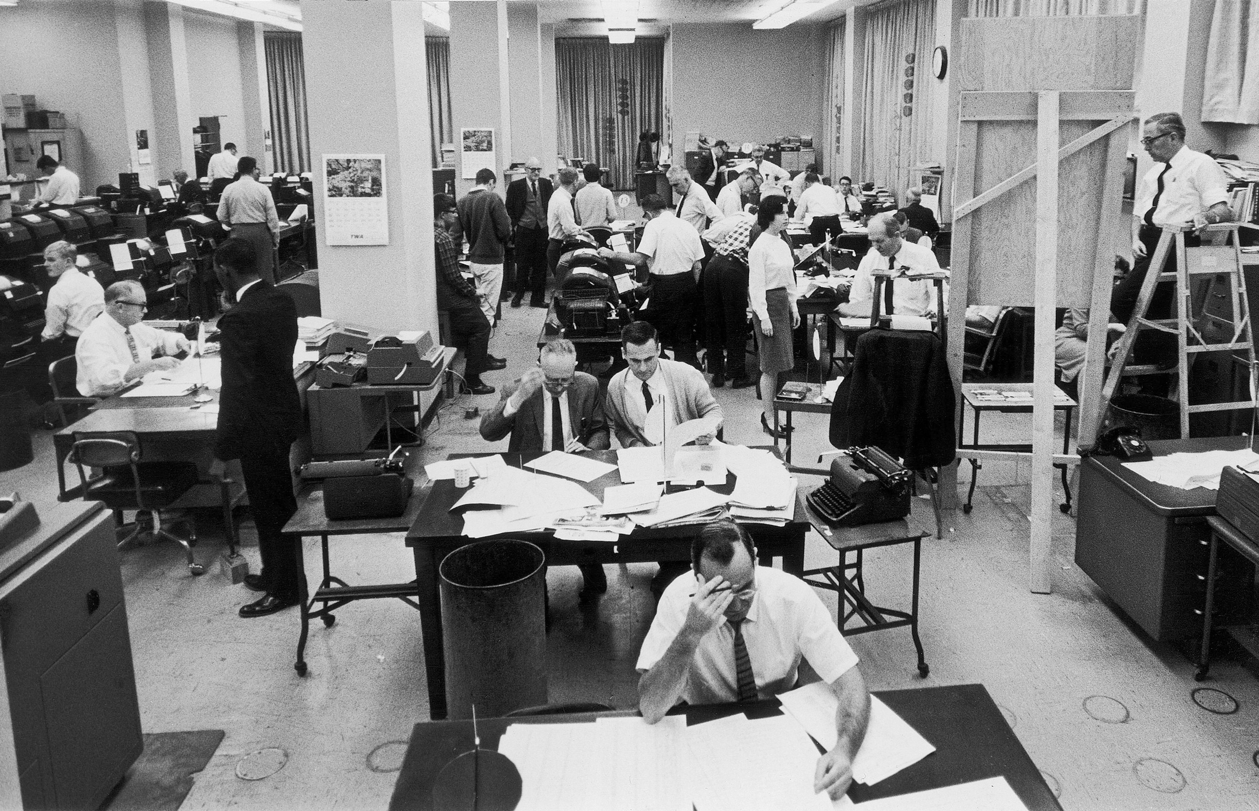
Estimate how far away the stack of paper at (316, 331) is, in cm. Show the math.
Opposite edges: (297, 329), (335, 329)
Physical size ≈ 23.8 cm
Size in pixels = 335 − 297 = 38 px
Focal length ≈ 1070 px
Depth = focal length × physical size ÷ size in pixels = 1070 × 23.8 ÷ 38 = 670.2 cm
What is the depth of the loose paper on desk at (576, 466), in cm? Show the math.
Opposite edges: (525, 464), (617, 467)
Physical size ≈ 37.0 cm
Size in pixels = √((617 − 525)² + (467 − 464)²) = 92 px
Depth = focal length × physical size ÷ size in pixels = 1070 × 37.0 ÷ 92 = 430.3 cm
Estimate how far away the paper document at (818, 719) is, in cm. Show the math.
Opposite edges: (777, 695), (934, 749)
Physical size ≈ 38.7 cm
Size in pixels = √((934 − 777)² + (749 − 695)²) = 166 px
Depth = focal length × physical size ÷ size in pixels = 1070 × 38.7 ÷ 166 = 249.5 cm
